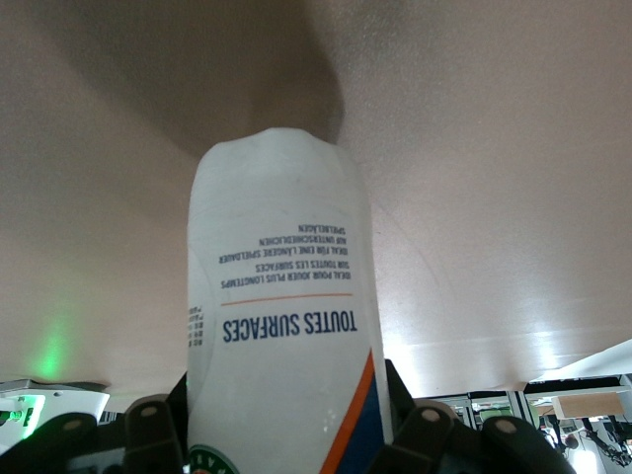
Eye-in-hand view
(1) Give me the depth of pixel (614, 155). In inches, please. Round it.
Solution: 8 inches
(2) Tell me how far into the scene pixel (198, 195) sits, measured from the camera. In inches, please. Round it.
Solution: 5 inches
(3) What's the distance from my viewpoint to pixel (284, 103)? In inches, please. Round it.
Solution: 6 inches
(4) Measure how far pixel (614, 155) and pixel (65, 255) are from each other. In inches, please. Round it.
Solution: 13 inches
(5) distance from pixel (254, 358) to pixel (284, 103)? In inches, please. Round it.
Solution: 4 inches
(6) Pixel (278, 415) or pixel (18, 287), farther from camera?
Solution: pixel (18, 287)
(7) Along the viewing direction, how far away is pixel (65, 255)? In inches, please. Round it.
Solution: 10 inches
